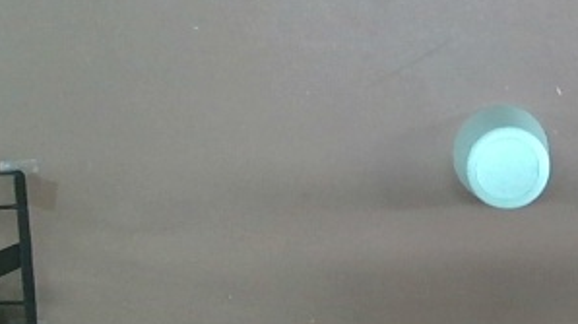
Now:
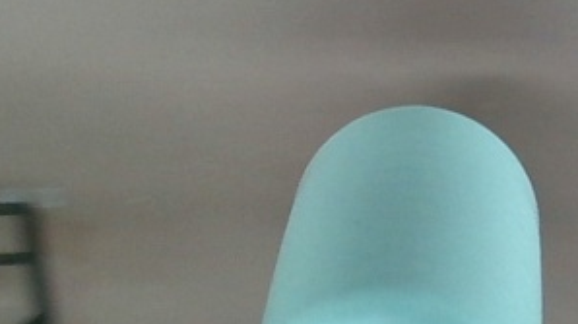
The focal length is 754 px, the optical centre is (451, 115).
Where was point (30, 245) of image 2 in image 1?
[15, 199]
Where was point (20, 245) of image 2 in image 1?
[9, 199]
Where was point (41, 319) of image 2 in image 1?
[19, 245]
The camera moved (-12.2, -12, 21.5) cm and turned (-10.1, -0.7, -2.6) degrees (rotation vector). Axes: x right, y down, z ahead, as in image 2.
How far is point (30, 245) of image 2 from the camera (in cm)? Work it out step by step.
Match in image 1: (15, 199)
Lens distortion: small
Without the rotation = (15, 199) rotated by (10.1, 0.7, 2.6) degrees = (28, 46)
Shift in y = 46 - 245 = -199 px
Pixels from centre = 46 - 115 = -69 px
Depth = (focal length × move down - pixels from centre × move ahead) / shift = (754 × (-12) - (-69) × 21.5) / (-199) = (-9048 - (-1483.5)) / (-199) = -7564.5 / (-199) = 38.0 cm
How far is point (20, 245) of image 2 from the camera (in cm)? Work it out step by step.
Match in image 1: (9, 199)
Lens distortion: small
Without the rotation = (9, 199) rotated by (10.1, 0.7, 2.6) degrees = (22, 46)
Shift in y = 46 - 245 = -199 px
Pixels from centre = 46 - 115 = -69 px
Depth = (focal length × move down - pixels from centre × move ahead) / shift = (754 × (-12) - (-69) × 21.5) / (-199) = (-9048 - (-1483.5)) / (-199) = -7564.5 / (-199) = 38.0 cm
